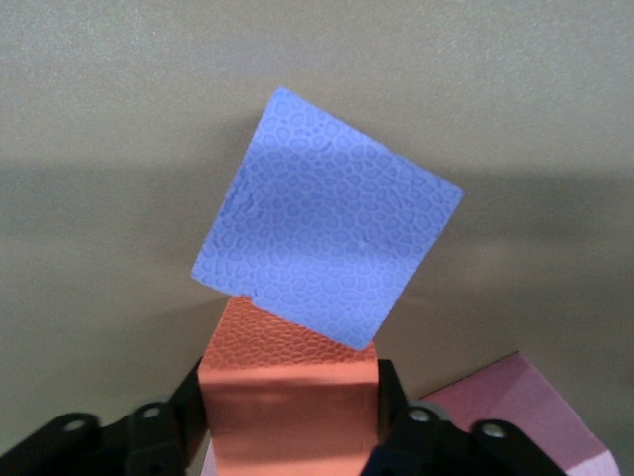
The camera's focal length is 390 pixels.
How much larger is the depth of the spot at pixel column 285, row 370 than that of the spot at pixel column 168, row 435 (centimeters)?
Answer: around 2.4 cm
Quick one: depth of the spot at pixel column 518, row 59 (centimeters)?
Answer: around 15.2 cm
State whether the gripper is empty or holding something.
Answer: The gripper is holding something orange between its fingers.
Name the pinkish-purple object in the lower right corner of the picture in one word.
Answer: Block
Estimate depth: the spot at pixel column 462, row 71. Measure in centimeters.
Answer: around 15.2 cm
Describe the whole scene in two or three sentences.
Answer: A black gripper holds an orange block with a textured top at the bottom of the picture. Just above it, partly overlapping it in view, is a tilted blue block with a pebbled texture, and a pinkish-purple block sits at the lower right. The background is a plain greyish-beige surface with a band of shadow across it.
How far from the camera would you say the orange block @ column 286, row 387 is (centimeters)?
Answer: around 12.2 cm
